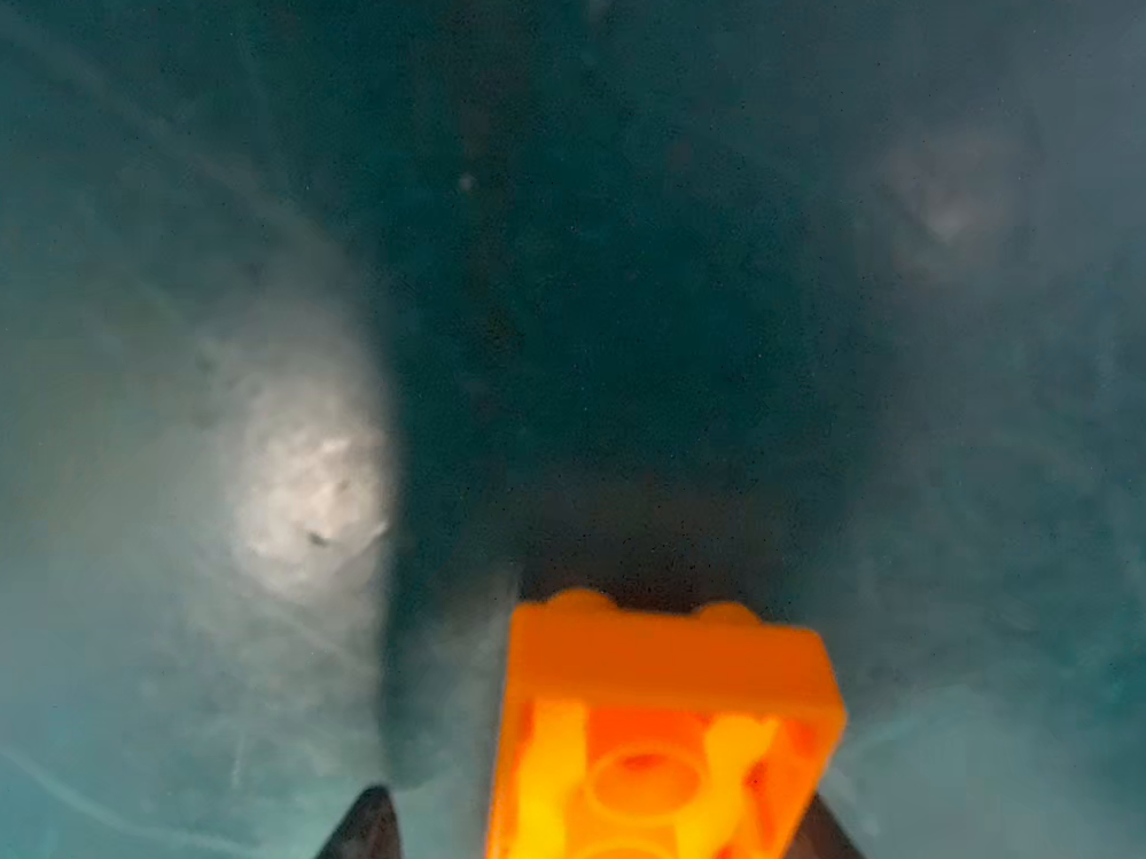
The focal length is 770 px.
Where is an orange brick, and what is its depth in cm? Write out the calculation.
Location: (672, 726)
Endpoints: (492, 800), (792, 835)
Size in pixels = √((792 - 492)² + (835 - 800)²) = 302 px
Real size ≈ 3.0 cm
Distance = focal length × real size / size in pixels = 770 × 3.0 / 302 = 7.6 cm
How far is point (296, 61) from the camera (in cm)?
5.9
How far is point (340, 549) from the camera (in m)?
0.082
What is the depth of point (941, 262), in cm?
6.8
